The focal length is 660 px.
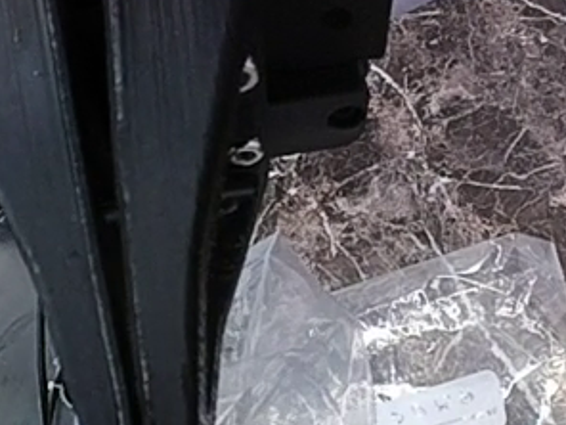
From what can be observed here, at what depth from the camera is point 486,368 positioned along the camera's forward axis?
380mm

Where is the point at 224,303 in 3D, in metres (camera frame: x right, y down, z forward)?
(-0.010, 0.015, 0.111)

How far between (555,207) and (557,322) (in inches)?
3.81

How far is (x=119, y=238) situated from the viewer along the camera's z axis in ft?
0.267

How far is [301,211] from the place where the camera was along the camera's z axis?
21.06 inches

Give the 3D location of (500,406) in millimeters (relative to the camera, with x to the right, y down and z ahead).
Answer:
(129, 110, 359)

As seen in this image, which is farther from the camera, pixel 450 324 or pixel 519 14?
pixel 519 14

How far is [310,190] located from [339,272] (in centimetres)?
9.3

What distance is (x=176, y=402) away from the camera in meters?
0.076

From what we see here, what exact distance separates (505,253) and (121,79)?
1.241 feet

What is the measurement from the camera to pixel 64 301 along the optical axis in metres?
0.076

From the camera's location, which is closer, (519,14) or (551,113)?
(551,113)

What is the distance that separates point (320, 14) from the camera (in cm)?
11.6

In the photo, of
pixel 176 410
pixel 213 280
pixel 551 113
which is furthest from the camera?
pixel 551 113

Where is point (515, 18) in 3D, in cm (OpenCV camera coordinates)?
(21.6, -17.6, 56.1)

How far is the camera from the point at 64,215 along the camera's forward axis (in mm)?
77

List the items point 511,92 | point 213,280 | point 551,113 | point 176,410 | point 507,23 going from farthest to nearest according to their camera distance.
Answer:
1. point 507,23
2. point 511,92
3. point 551,113
4. point 213,280
5. point 176,410

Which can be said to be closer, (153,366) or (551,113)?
(153,366)

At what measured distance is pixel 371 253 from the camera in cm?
47.8

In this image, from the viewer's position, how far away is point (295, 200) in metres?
0.547

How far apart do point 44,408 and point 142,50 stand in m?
0.508

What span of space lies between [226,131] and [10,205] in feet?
0.095

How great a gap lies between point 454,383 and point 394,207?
0.156 m
